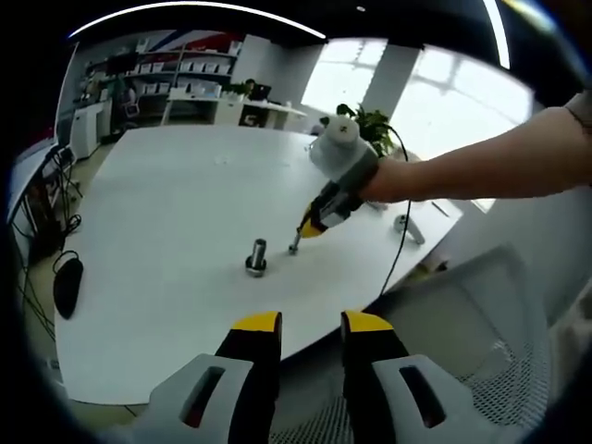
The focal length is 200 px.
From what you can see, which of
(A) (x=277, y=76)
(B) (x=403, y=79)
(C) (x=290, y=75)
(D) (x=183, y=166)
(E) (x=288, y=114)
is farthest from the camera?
(A) (x=277, y=76)

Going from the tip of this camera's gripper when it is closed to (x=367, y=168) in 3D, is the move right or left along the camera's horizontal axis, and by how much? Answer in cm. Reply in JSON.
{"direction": "right", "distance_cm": 7.6}

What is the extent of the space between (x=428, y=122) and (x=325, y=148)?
2830 mm

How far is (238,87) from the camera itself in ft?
8.442

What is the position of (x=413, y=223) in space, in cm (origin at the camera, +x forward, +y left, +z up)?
(58.9, -34.9, 0.9)

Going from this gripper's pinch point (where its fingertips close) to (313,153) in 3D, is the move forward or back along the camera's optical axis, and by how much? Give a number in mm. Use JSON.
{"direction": "forward", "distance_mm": 114}

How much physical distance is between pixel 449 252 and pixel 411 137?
5.530ft

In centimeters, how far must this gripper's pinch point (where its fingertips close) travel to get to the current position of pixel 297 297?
19.7

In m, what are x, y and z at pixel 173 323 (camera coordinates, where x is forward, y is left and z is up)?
(0.197, 0.186, -0.133)

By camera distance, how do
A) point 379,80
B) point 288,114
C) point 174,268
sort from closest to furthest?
point 174,268
point 379,80
point 288,114

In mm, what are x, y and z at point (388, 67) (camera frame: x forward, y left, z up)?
(2193, -1273, 2564)

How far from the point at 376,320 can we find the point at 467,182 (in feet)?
0.680

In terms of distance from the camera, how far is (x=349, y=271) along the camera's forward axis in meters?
0.396

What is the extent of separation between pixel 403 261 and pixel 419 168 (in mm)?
353

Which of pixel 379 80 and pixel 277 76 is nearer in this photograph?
pixel 379 80

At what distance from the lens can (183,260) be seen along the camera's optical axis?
0.281 metres

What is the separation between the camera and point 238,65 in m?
3.586

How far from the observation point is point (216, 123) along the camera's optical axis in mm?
2468

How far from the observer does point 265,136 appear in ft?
3.314

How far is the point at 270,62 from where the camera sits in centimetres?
394.5

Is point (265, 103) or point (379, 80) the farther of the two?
point (265, 103)

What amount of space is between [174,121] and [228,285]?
4722 mm

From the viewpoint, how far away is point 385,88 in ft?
7.753

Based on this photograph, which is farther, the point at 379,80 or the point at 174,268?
the point at 379,80

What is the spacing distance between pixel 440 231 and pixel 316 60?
4642mm

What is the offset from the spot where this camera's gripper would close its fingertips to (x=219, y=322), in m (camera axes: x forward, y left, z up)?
(0.105, 0.122, -0.084)

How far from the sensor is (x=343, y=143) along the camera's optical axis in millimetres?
202
